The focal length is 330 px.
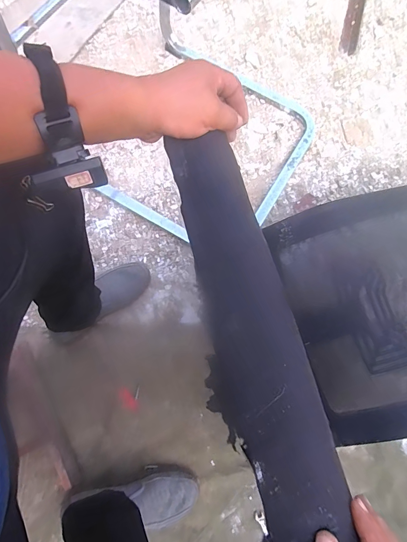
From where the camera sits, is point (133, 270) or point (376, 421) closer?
point (376, 421)

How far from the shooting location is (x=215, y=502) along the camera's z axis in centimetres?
67.9

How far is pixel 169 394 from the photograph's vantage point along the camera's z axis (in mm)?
737

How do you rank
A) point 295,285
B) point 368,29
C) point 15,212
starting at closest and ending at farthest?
point 15,212
point 295,285
point 368,29

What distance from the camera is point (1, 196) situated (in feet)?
1.245

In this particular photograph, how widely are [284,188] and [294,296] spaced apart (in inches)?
11.96

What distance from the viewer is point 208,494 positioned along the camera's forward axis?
683 mm

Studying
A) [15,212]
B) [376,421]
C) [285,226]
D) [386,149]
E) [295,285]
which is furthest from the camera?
[386,149]

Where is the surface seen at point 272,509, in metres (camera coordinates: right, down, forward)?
(0.052, 0.181, 0.255)

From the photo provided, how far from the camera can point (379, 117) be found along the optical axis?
3.305 feet

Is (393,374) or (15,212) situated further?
(393,374)

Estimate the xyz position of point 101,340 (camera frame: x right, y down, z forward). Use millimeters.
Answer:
(-235, 159, 764)

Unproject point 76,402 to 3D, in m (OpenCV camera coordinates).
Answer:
(-0.270, 0.277, 0.699)

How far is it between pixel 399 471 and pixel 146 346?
0.598 m

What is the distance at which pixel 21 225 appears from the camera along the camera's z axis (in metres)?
0.379

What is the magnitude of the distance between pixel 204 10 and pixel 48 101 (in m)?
1.063

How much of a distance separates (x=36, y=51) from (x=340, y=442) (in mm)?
733

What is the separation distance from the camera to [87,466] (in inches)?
26.35

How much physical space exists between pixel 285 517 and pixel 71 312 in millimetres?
513

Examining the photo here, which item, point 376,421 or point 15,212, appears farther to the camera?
point 376,421

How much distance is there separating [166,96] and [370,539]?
1.263 ft

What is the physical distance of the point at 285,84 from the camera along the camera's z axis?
1022 mm

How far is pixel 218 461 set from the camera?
0.699 m
